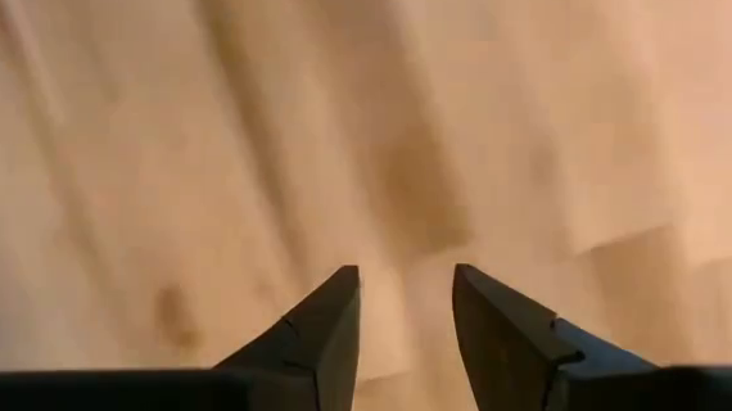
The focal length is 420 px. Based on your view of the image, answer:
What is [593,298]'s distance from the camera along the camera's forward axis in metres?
0.186

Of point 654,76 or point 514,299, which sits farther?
point 654,76

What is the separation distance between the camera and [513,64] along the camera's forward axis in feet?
0.590

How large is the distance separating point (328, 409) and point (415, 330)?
13.6cm

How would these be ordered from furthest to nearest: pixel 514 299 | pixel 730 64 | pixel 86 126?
pixel 86 126 > pixel 730 64 > pixel 514 299

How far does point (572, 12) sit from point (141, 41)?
19.3cm

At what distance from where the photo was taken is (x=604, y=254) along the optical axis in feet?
0.602

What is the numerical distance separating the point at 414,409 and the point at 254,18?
0.197m

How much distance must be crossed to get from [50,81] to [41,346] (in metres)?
0.134

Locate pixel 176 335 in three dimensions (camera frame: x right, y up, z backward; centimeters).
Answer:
(-9.4, -6.5, -20.8)

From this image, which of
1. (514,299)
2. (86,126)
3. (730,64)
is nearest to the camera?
(514,299)

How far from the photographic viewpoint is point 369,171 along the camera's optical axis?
0.625 ft

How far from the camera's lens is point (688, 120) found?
0.573ft

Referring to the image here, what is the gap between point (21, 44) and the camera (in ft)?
0.661

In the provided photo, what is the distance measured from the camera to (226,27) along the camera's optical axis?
0.626 feet

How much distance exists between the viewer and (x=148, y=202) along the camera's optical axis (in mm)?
203

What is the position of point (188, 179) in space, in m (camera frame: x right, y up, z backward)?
(-0.085, 0.013, -0.199)

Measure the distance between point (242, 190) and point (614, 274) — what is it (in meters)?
0.174

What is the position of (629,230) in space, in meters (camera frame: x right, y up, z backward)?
(0.117, -0.011, -0.181)

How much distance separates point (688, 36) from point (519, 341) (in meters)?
0.178

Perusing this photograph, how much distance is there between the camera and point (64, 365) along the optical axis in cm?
21.6
